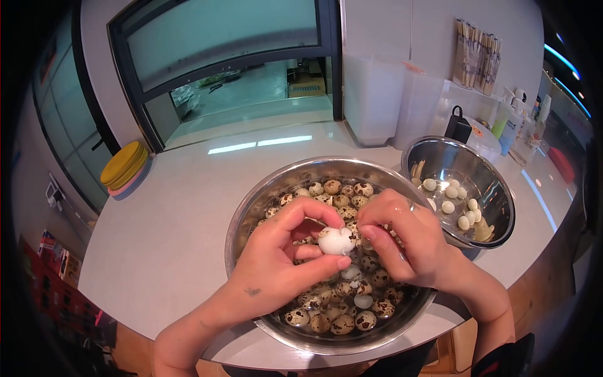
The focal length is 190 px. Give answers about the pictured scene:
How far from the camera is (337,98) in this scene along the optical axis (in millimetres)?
536

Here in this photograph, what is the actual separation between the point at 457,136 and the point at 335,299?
0.46 metres

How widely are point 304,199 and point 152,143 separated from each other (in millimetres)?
752

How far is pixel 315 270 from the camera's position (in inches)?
5.19

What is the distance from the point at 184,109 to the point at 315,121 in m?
0.72

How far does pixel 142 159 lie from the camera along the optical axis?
1.579ft

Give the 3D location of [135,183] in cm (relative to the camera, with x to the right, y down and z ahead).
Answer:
(-57.4, -1.5, 45.9)

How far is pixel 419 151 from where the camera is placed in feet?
1.05

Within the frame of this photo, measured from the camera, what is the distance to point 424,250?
0.11 metres

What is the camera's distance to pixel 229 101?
0.93m

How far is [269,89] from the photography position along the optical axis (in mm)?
973

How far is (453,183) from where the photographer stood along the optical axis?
35.2 cm

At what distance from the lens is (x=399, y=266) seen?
0.430 feet

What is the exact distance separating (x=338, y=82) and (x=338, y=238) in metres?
0.50

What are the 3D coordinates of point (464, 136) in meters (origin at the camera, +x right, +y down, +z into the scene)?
(0.403, -0.130, 0.350)

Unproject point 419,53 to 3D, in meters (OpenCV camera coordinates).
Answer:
(0.342, -0.405, 0.398)

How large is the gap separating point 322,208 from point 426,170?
1.042ft
